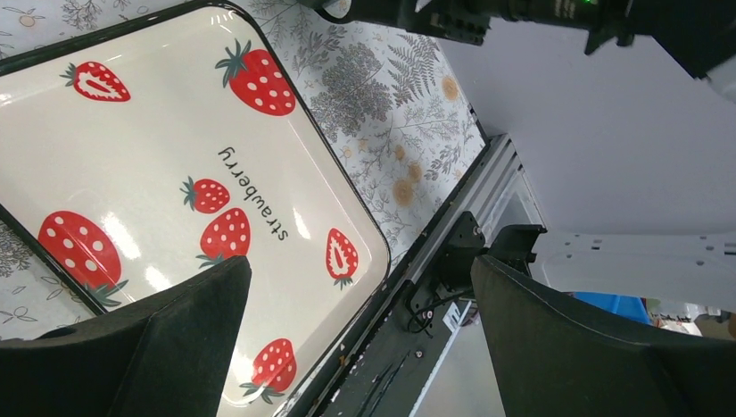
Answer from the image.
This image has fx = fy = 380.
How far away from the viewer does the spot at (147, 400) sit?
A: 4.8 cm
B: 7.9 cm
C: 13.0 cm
B
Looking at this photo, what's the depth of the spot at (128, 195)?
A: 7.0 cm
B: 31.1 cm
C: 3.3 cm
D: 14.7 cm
B
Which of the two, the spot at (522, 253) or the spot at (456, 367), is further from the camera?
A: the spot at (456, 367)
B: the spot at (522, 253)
A
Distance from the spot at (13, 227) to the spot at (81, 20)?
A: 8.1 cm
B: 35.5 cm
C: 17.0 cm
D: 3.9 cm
C
